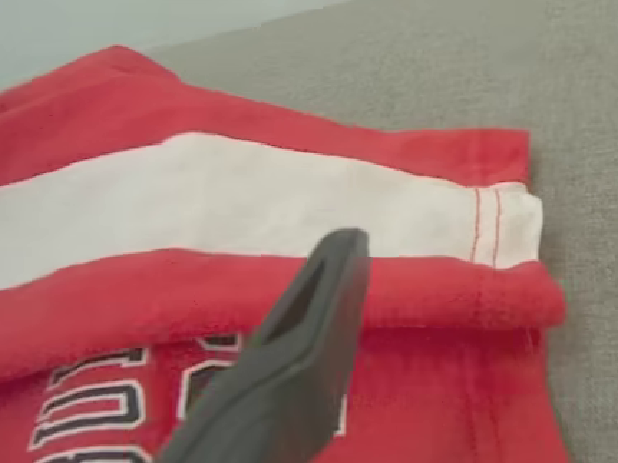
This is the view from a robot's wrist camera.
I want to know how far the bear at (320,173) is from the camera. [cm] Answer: I can't find the bear in this picture.
Please report the distance between the lens and the garment at (48,275). [cm] Answer: I'd say 17.9 centimeters.
Camera-wise, the point at (320,2) or the point at (541,406), which is closer? Answer: It's the point at (541,406).
Depth difference? the point at (10,250) vs. the point at (415,361). [cm] Answer: 5.0 centimeters behind.
